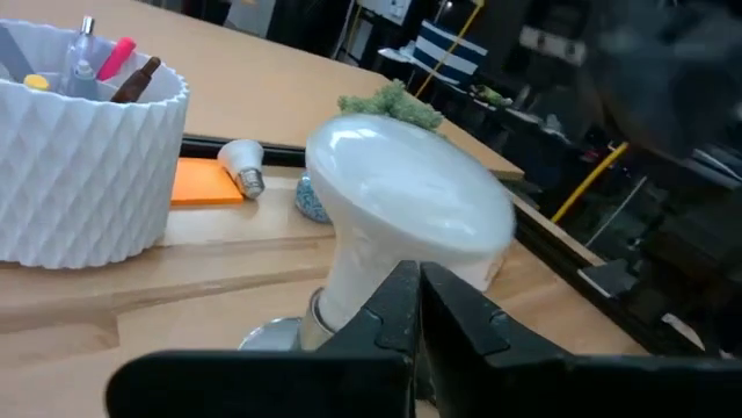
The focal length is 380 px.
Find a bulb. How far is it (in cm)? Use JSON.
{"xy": [240, 155], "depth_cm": 39.2}
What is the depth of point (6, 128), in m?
0.18
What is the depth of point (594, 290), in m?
0.50
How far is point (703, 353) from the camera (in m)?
0.46
